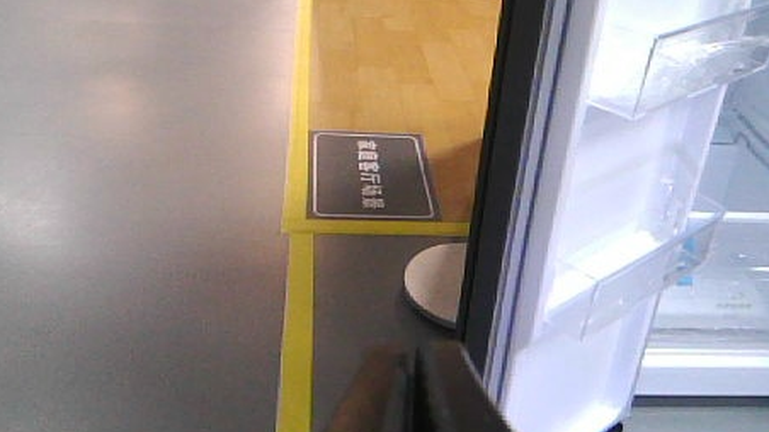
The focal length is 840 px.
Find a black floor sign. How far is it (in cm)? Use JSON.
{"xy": [366, 176], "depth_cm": 208.4}
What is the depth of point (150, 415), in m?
1.342
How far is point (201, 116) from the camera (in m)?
2.317
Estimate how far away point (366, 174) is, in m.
2.093
